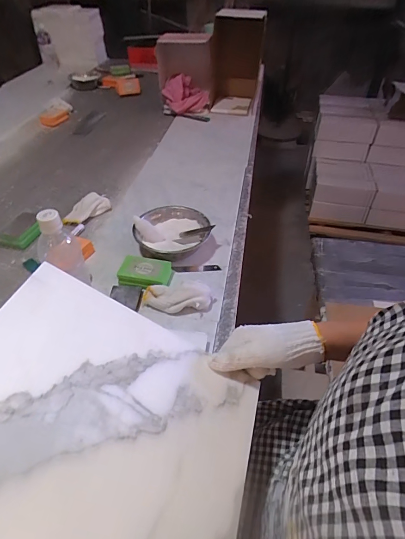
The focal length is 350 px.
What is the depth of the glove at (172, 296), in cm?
63.2
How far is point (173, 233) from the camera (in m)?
0.720
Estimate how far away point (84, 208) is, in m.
0.853
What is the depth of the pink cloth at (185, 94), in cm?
131.4
